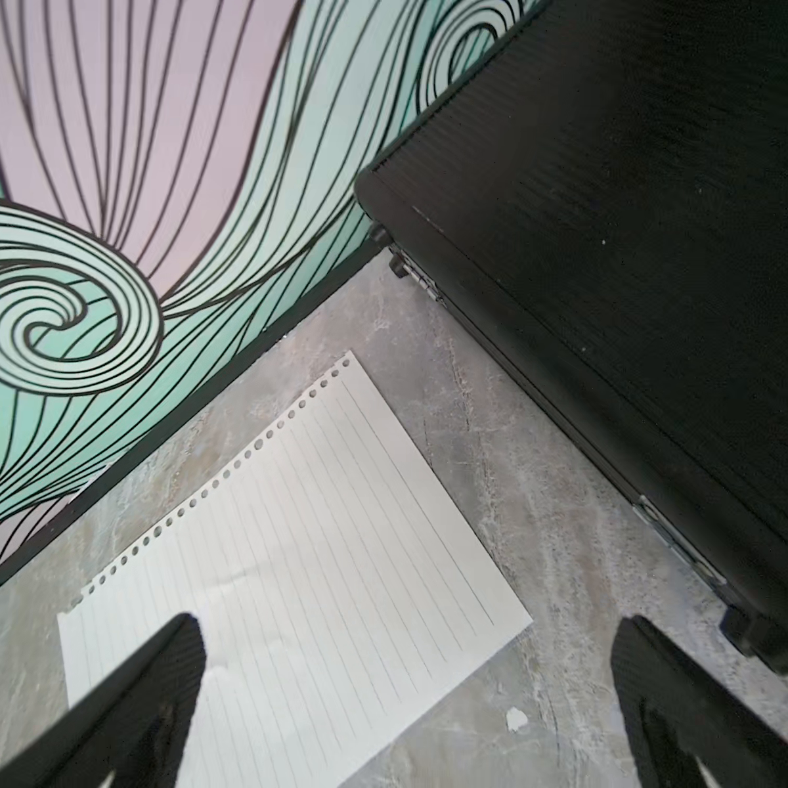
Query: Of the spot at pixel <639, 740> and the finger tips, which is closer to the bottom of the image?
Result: The spot at pixel <639, 740>.
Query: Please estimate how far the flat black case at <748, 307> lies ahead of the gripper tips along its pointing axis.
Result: Roughly 8.0 centimeters.
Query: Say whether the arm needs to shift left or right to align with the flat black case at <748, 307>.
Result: Right.
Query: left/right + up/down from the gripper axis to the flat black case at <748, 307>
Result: Right by 11.4 centimeters, up by 4.6 centimeters.
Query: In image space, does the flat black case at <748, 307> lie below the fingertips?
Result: No.
